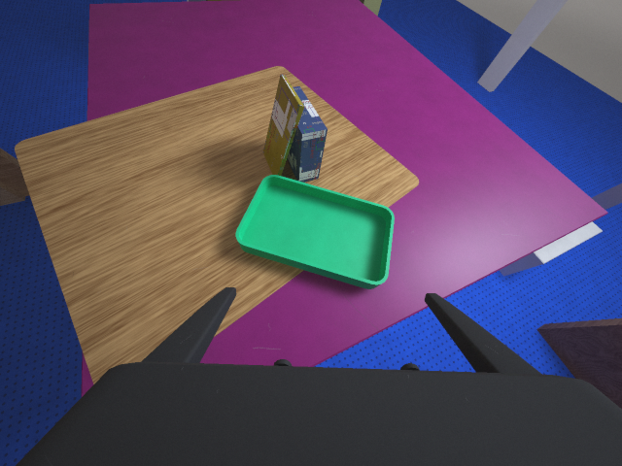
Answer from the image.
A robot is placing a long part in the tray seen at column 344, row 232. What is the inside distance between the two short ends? 7.3 inches.
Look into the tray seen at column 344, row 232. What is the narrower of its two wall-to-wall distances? 4.4 inches.
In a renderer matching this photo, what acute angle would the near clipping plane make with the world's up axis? 62°.
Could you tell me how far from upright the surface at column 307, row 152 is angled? 0°.
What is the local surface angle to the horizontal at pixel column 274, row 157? 73°.
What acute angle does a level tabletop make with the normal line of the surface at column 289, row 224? 90°.
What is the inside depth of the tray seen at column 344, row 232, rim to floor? 0.8 inches.
